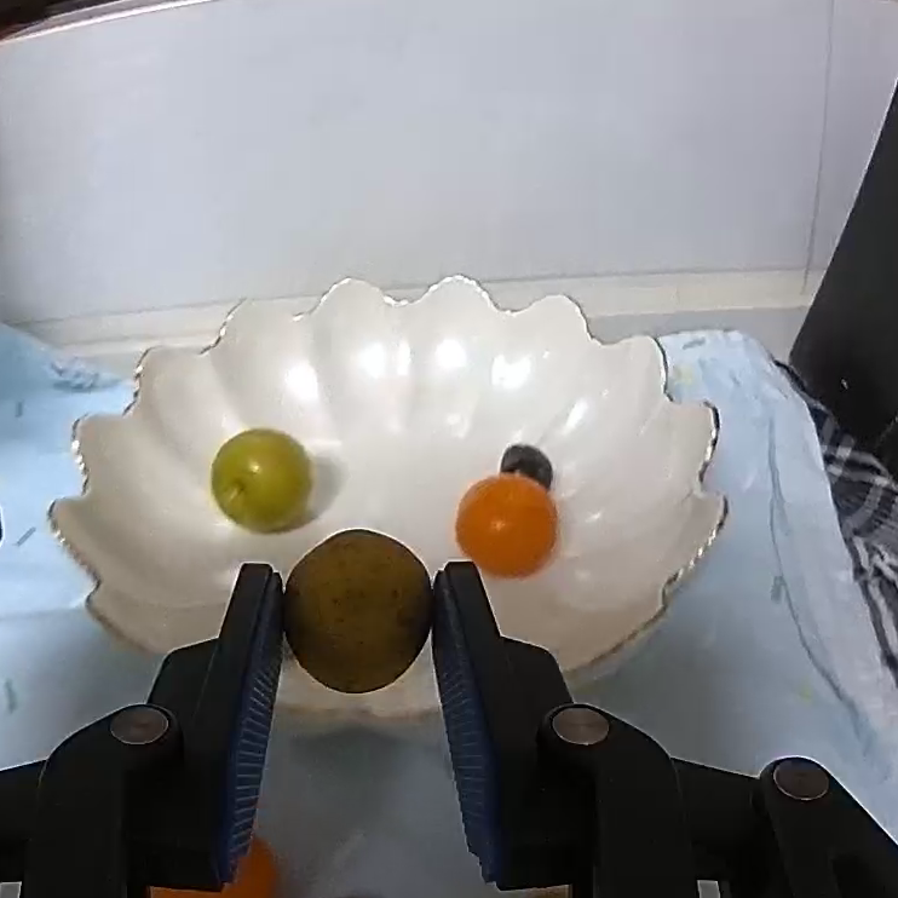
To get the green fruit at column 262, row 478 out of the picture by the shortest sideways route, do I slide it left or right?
Left.
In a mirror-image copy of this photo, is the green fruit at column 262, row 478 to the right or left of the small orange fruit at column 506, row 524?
Right.
